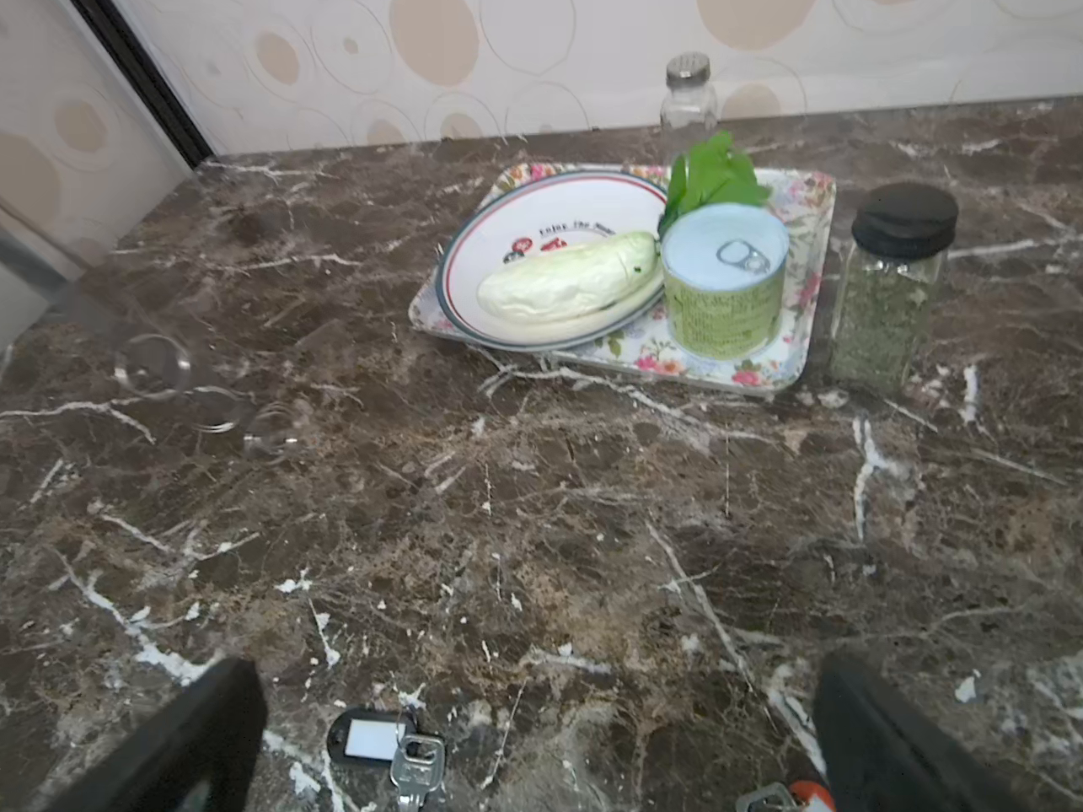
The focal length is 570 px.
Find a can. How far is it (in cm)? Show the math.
Position in the image: (727, 241)
Edge pixels: (665, 281), (783, 281)
Span in pixels = 783 − 665 = 118 px
Actual span ≈ 6.6 cm
Depth = focal length × actual span / span in pixels = 570 × 6.6 / 118 = 31.9 cm
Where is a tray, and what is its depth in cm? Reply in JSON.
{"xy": [637, 351], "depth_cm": 39.0}
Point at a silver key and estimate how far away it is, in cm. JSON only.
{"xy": [418, 758], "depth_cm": 26.9}
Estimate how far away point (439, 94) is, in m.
0.671
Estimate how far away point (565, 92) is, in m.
0.624
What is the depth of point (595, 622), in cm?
28.9
